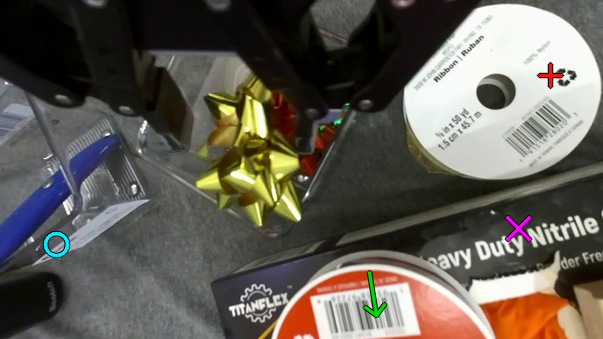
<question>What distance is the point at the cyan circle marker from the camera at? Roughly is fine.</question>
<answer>25 cm</answer>
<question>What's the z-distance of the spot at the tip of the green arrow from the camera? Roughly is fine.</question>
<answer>14 cm</answer>
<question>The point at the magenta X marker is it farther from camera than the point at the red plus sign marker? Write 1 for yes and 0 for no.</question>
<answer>0</answer>
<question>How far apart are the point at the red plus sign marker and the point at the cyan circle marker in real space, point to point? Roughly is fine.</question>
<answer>34 cm</answer>
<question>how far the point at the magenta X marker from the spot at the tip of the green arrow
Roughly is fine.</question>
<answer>8 cm</answer>
